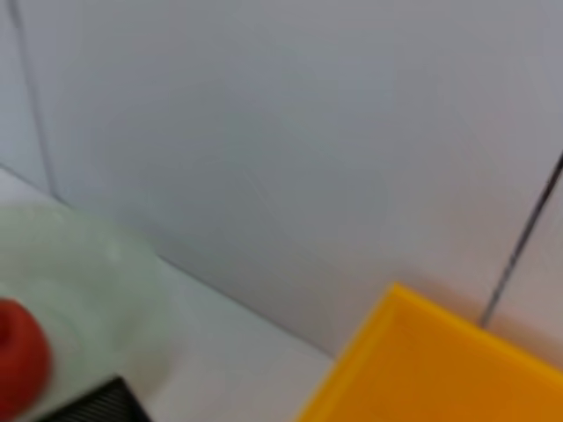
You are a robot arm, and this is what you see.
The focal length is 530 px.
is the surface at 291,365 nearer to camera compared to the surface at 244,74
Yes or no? no
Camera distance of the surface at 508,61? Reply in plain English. About 0.237 m from the camera.
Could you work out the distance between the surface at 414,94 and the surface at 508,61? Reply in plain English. That's roughly 0.047 m.
